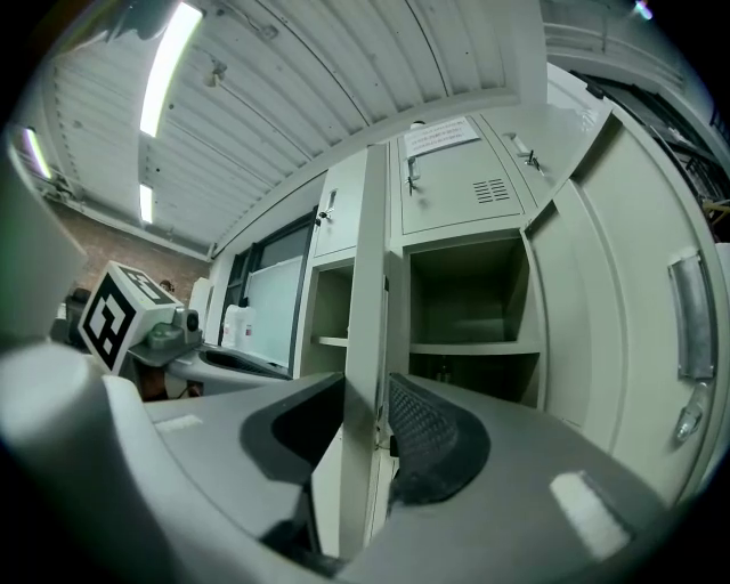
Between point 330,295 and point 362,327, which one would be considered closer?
point 362,327

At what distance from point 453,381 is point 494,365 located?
164 millimetres

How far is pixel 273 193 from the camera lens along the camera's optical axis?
1.929 metres

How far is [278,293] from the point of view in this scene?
198.3cm

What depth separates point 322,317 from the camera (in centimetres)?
53.8

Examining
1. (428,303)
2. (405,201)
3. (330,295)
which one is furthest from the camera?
(428,303)

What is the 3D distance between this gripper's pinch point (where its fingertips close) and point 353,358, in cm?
1.4

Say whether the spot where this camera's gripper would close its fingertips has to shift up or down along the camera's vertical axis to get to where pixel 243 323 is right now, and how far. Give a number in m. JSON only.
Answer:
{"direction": "down", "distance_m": 0.236}

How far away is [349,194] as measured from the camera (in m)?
0.517

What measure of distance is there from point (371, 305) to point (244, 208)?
318.2 centimetres

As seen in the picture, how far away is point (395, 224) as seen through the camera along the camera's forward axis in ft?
1.297

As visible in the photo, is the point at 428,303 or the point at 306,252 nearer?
the point at 428,303

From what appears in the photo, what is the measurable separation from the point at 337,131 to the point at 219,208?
2.312 metres

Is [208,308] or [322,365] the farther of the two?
[208,308]

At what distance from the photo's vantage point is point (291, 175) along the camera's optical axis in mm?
1745

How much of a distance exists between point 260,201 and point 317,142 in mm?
1310

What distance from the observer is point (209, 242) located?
313.2 centimetres

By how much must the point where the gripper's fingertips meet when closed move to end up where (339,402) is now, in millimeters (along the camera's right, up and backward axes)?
(-10, -14, 13)

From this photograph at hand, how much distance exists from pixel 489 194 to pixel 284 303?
79.52 inches

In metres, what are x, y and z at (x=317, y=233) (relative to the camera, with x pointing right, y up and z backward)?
(-0.168, 0.193, -0.549)

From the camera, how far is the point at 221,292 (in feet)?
9.421

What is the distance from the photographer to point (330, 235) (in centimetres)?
51.0

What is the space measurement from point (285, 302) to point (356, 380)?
199.1cm

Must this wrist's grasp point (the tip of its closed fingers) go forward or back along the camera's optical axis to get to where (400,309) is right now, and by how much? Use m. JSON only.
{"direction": "forward", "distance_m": 0.231}

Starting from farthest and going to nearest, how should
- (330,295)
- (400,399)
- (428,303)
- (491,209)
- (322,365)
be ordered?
1. (428,303)
2. (330,295)
3. (322,365)
4. (491,209)
5. (400,399)

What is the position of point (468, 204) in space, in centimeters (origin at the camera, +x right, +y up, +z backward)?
(21.0, 18.1, -31.2)

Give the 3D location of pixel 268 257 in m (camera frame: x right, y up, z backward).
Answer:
(-1.591, 0.540, -2.519)
